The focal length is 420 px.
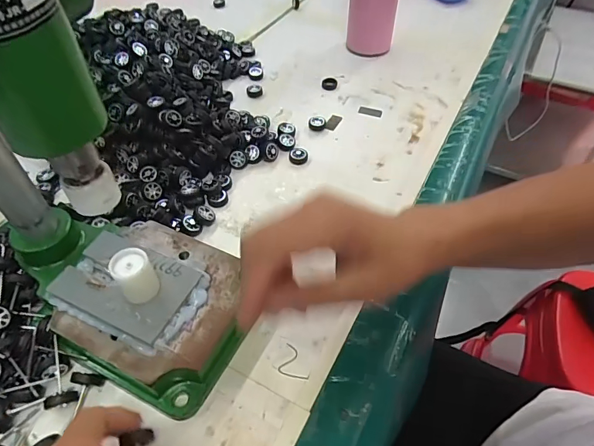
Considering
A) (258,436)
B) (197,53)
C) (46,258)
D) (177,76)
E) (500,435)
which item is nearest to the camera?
(258,436)

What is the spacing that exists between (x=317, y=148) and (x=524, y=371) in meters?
0.640

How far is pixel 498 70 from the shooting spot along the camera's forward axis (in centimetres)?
56.9

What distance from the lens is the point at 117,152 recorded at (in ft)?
1.402

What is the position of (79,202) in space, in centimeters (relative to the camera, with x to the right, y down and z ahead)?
(-11.2, -1.1, 21.5)

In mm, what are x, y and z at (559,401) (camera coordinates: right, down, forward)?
(267, 182, 425)

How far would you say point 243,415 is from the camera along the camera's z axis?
0.280 m

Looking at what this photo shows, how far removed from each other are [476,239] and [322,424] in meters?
0.162

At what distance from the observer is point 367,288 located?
23.2 cm

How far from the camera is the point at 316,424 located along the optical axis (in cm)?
27.6

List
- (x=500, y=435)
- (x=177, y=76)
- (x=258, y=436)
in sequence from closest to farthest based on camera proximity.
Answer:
(x=258, y=436), (x=500, y=435), (x=177, y=76)

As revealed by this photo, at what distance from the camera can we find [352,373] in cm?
29.8

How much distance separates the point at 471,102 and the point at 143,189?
39.7 cm

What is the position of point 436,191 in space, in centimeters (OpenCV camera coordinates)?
(14.0, -3.1, 41.8)

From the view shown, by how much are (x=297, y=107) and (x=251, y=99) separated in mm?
58

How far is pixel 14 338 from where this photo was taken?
29.2 centimetres

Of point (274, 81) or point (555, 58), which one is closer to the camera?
point (274, 81)

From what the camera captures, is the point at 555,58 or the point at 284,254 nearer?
the point at 284,254

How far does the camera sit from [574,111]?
1.584 meters

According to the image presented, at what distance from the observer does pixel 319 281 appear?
225mm

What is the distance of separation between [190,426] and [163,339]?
60 millimetres

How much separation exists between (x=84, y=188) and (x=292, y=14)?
1.833 ft

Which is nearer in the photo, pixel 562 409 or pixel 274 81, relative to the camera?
pixel 562 409
